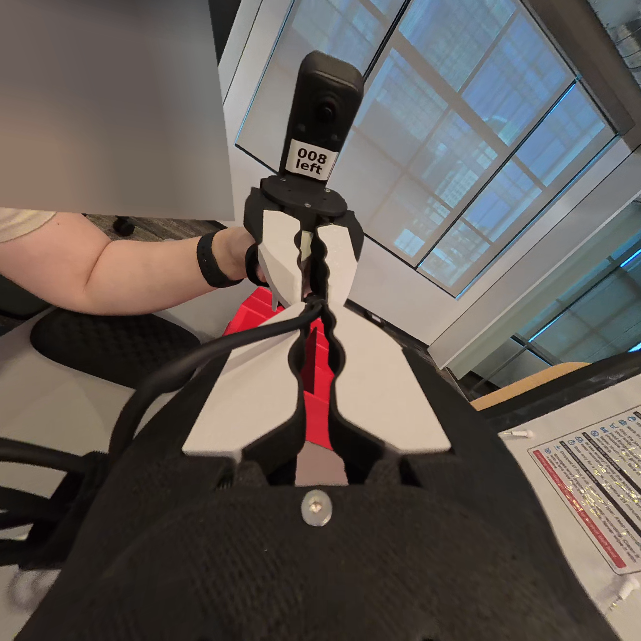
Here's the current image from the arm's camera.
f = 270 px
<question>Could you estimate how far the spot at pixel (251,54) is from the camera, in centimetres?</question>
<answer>approximately 209.4 centimetres</answer>
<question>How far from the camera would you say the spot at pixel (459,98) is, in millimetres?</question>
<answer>approximately 2370 millimetres</answer>
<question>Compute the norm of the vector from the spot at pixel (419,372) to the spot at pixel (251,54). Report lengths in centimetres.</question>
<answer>approximately 295.2 centimetres</answer>
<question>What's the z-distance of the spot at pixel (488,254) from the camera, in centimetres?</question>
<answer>approximately 313.8 centimetres</answer>
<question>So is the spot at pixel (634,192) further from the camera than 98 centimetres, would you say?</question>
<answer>yes</answer>
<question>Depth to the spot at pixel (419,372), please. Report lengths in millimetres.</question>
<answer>approximately 86 millimetres</answer>
